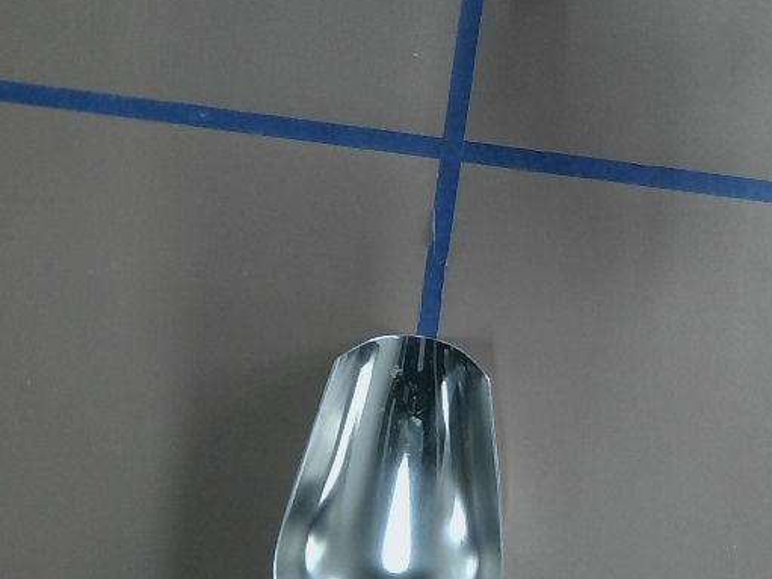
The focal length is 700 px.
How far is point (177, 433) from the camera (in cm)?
33.3
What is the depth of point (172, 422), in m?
0.333
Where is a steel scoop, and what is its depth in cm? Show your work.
Position in the image: (387, 525)
Edge pixels: (284, 512), (500, 512)
Span in the image = 500 - 284 = 216 px
Actual span: about 9.6 cm
Distance from the camera = focal length * actual span / span in the image = 700 * 9.6 / 216 = 31.1 cm
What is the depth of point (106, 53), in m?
0.327
